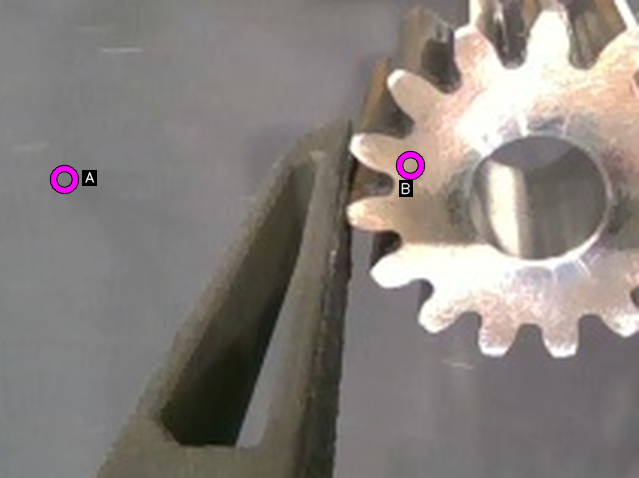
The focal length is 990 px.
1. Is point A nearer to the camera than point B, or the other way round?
Point B is in front.
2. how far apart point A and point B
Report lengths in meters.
Straight line: 0.14 metres.
